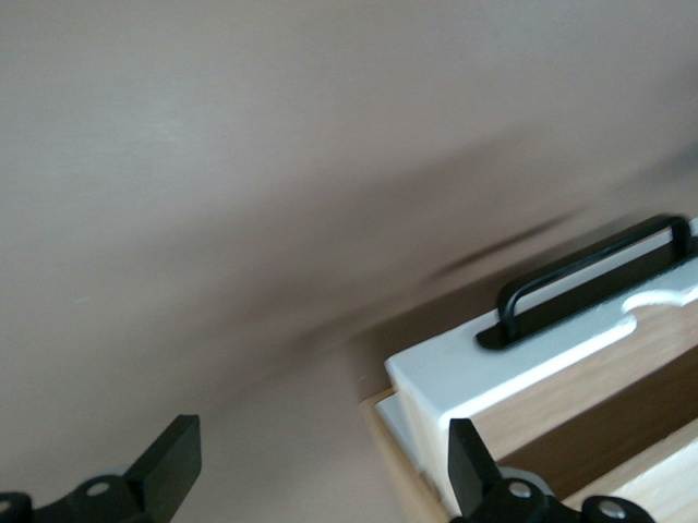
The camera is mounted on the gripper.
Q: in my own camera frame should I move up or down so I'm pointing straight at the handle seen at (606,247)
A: Head up to aim at the handle seen at (606,247).
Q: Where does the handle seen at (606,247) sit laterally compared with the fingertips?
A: Just about 183 mm to the right.
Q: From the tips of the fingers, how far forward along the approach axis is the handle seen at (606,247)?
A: Approx. 127 mm.
